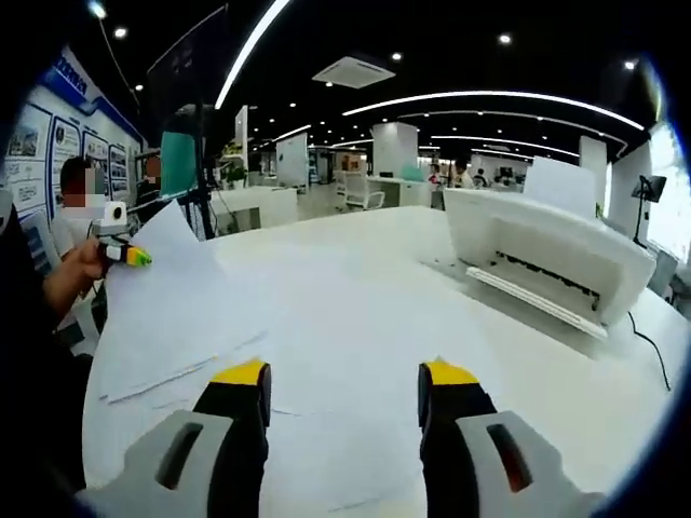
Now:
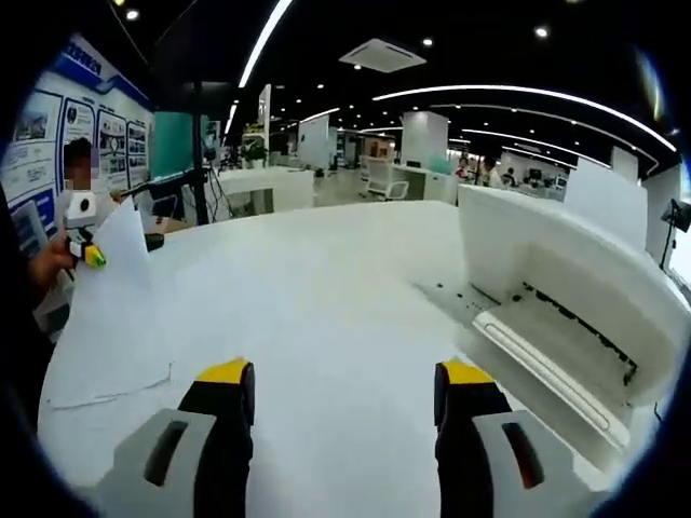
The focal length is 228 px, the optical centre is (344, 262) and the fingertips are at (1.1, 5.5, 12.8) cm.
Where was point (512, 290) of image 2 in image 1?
[489, 259]
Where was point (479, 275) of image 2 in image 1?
[465, 251]
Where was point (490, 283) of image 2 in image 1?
[473, 254]
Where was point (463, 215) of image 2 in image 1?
[450, 212]
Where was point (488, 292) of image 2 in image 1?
[473, 262]
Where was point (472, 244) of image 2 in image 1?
[458, 231]
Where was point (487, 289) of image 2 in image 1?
[472, 260]
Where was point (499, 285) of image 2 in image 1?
[480, 256]
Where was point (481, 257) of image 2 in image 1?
[464, 236]
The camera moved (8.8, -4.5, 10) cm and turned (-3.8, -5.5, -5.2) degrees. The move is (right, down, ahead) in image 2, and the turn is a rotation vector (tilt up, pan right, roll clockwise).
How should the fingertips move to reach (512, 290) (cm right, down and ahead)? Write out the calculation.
In image 1: (489, 259)
Lens distortion: too large to triangulate
Estimated depth ≈ 24.1 cm
Right of the camera ≈ 22.3 cm
Down from the camera ≈ 3.8 cm
From the fingertips = (right, down, depth) - fingertips = (22.3, 3.8, 24.1) - (1.1, 5.5, 12.8) = (21.2, -1.7, 11.3) cm
If I closed now, would that point be between the fingertips? no
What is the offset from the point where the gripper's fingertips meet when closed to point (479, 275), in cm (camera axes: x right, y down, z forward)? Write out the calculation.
In image 1: (465, 251)
Lens distortion: too large to triangulate
Estimated depth ≈ 27.3 cm
Right of the camera ≈ 18.6 cm
Down from the camera ≈ 1.8 cm
From the fingertips = (right, down, depth) - fingertips = (18.6, 1.8, 27.3) - (1.1, 5.5, 12.8) = (17.5, -3.7, 14.5) cm
If I closed now, would that point be between the fingertips? no
